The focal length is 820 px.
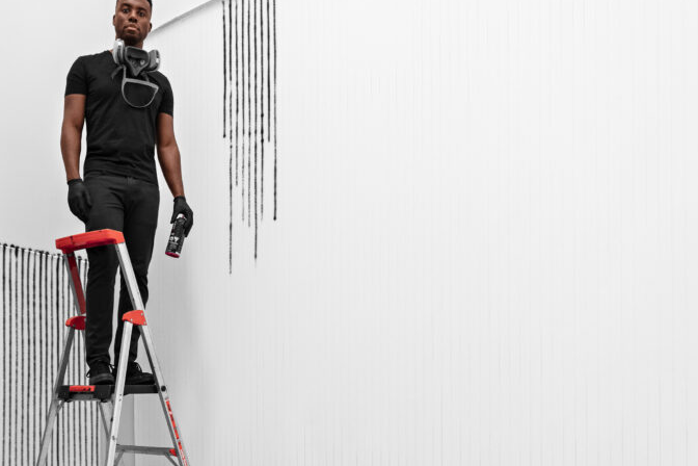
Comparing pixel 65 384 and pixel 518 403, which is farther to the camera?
pixel 65 384

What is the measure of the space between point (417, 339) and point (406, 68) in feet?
2.79

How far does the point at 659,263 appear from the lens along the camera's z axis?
2.13 meters

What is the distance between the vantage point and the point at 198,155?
318 centimetres

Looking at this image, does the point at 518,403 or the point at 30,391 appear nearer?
the point at 518,403

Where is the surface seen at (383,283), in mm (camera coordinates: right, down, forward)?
(109, 159, 2606)

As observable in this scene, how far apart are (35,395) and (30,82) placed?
47.5 inches

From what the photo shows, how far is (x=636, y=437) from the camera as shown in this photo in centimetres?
212

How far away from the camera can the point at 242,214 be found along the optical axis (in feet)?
9.84

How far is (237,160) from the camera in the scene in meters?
3.04

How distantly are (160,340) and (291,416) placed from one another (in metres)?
0.74

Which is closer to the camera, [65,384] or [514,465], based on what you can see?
[514,465]

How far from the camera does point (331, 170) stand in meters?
2.77

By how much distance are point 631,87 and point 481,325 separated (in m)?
0.76

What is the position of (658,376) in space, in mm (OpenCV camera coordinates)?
(772, 359, 2103)

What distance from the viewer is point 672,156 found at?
2.14m

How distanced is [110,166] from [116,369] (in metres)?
0.70

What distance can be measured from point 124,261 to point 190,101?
0.88 meters

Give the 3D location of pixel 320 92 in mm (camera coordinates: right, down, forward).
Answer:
(-99, -481, 2829)

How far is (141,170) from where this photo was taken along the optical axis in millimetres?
2868

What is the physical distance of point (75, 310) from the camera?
10.6ft
